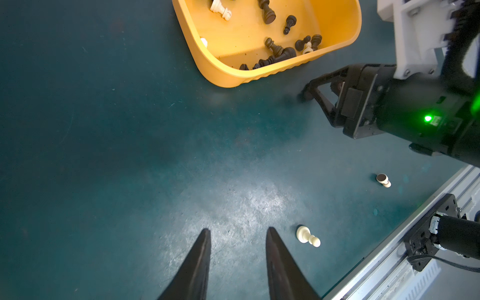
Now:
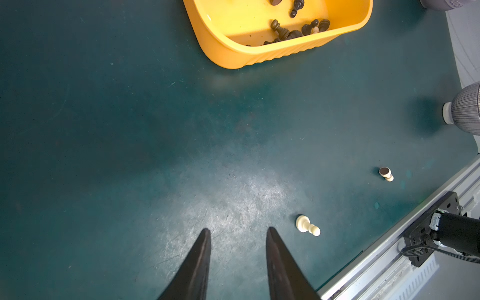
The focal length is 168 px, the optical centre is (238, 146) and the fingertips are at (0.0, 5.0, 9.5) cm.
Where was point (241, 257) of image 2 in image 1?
[243, 271]
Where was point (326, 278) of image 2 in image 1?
[329, 287]
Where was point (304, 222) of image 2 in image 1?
[305, 232]
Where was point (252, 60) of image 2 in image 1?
[247, 79]
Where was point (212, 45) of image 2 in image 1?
[209, 68]
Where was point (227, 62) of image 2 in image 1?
[223, 82]
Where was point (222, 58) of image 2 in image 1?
[218, 79]
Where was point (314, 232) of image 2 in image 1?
[314, 243]
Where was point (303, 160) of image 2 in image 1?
[301, 172]
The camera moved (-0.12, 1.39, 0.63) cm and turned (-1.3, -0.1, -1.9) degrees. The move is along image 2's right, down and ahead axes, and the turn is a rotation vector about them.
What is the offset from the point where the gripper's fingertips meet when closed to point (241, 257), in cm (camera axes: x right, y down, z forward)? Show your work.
In image 1: (243, 271)
Lens distortion: small
Corrected for the turn = (243, 271) rotated by (1.3, 0.1, 1.9) degrees = (239, 265)
Shift in y = 265 - 257 = 8 px, too small to triangulate
Depth by eye ≈ 21.2 cm
Right of the camera ≈ 0.4 cm
Down from the camera ≈ 13.2 cm
Offset = (right, down, depth) - fingertips = (0.4, 13.2, 21.2) - (0.0, 5.0, 9.5) = (0.4, 8.2, 11.7) cm
Between the fingers? no
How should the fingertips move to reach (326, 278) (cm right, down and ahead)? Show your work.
In image 1: (329, 287)
Lens distortion: small
Corrected for the turn = (329, 287) rotated by (1.3, 0.1, 1.9) degrees = (323, 284)
Shift in y = 284 - 278 = 6 px, too small to triangulate
Depth by eye ≈ 25.8 cm
Right of the camera ≈ 13.7 cm
Down from the camera ≈ 19.1 cm
Offset = (right, down, depth) - fingertips = (13.7, 19.1, 25.8) - (0.0, 5.0, 9.5) = (13.7, 14.1, 16.3) cm
Between the fingers? no
